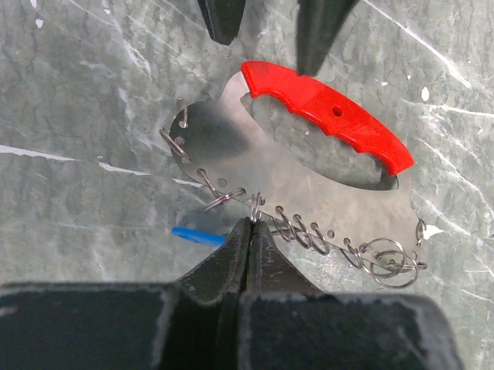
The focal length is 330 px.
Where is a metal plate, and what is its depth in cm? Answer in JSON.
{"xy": [222, 139], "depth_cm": 17.6}
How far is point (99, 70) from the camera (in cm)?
18.2
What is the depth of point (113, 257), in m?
0.187
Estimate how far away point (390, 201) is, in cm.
20.1
